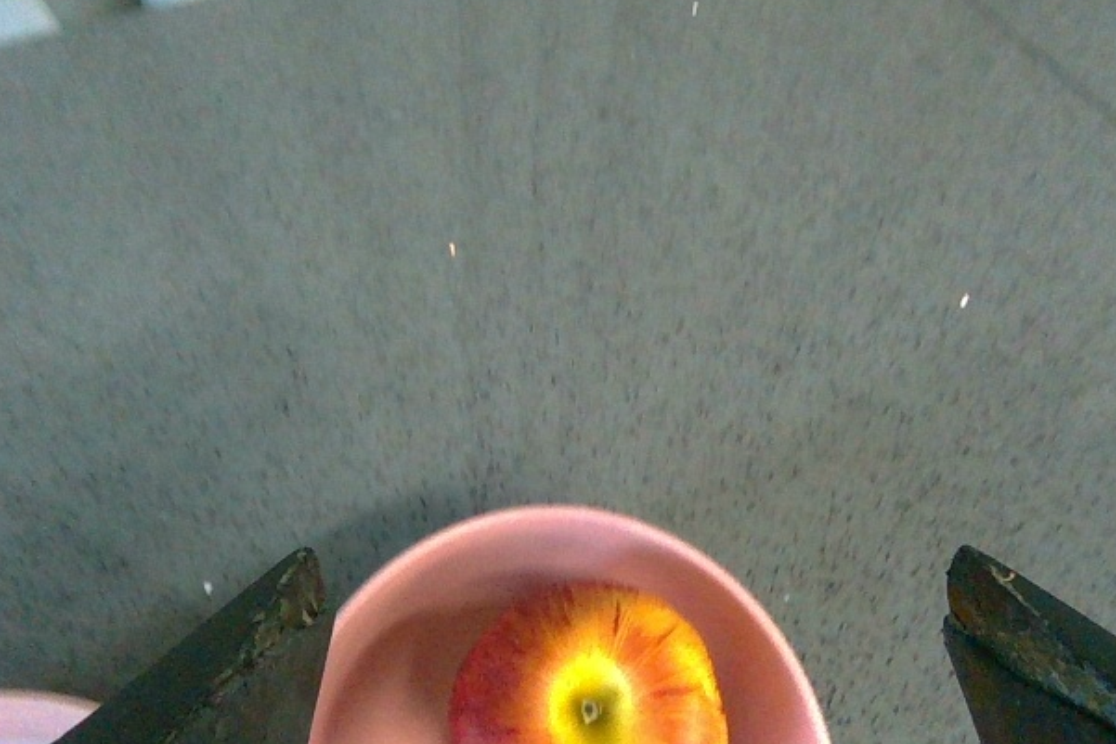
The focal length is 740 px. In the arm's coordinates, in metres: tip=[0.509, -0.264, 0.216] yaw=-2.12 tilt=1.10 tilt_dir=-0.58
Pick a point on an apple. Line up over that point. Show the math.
Apple: at (587, 720)
Going straight down, the gripper lands at: (561, 689)
Gap right in the picture ≈ 0.006 m
Gap up in the picture ≈ -0.007 m
Picture right, in the arm's axes = (cos(yaw), sin(yaw)) = (cos(-2.12), sin(-2.12)) = (-0.522, -0.853)
Picture up, in the arm's axes = (-sin(yaw), cos(yaw)) = (0.853, -0.522)
Move = gap right × picture right + gap up × picture up = 0.006 × (-0.522, -0.853) + (-0.007) × (0.853, -0.522) = (-0.009, -0.001) m
Target = tip + move = (0.509, -0.264) + (-0.009, -0.001) = (0.500, -0.265) m
Length of the move = √((-0.009)² + (-0.001)²) = 0.009 m
Already lined up (within 0.02 m)? 0.009 < 0.02, so yes
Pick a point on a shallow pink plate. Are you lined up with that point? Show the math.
Shallow pink plate: at (10, 726)
Going straight down, the gripper lands at: (561, 689)
Gap right in the picture ≈ -0.142 m
Gap up in the picture ≈ -0.005 m
Picture right, in the arm's axes = (cos(yaw), sin(yaw)) = (cos(-2.12), sin(-2.12)) = (-0.522, -0.853)
Picture up, in the arm's axes = (-sin(yaw), cos(yaw)) = (0.853, -0.522)
Move = gap right × picture right + gap up × picture up = -0.142 × (-0.522, -0.853) + (-0.005) × (0.853, -0.522) = (0.070, 0.124) m
Target = tip + move = (0.509, -0.264) + (0.070, 0.124) = (0.579, -0.140) m
Length of the move = √(0.070² + 0.124²) = 0.142 m
Lined up (within 0.02 m)? 0.142 ≥ 0.02, so no
